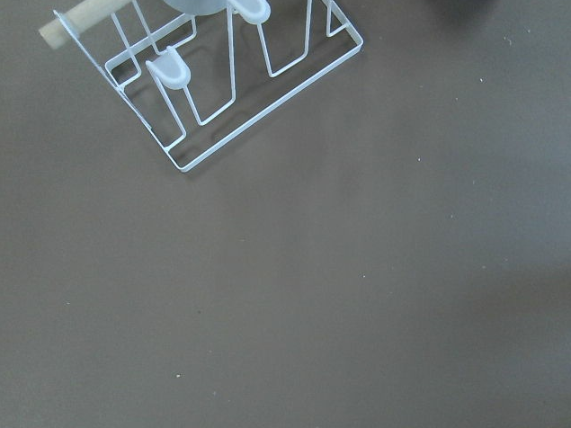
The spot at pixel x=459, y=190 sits 17.3 inches from the camera.
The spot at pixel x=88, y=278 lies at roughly 16.0 inches from the camera.
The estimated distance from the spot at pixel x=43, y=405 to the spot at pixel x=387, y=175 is 15.8 inches.
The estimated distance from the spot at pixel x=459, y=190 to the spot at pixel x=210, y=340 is 11.7 inches.
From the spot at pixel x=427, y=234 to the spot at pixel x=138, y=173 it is 11.9 inches.
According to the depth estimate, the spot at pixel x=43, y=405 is 15.4 inches from the camera.
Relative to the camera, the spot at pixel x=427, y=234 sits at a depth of 17.0 inches.
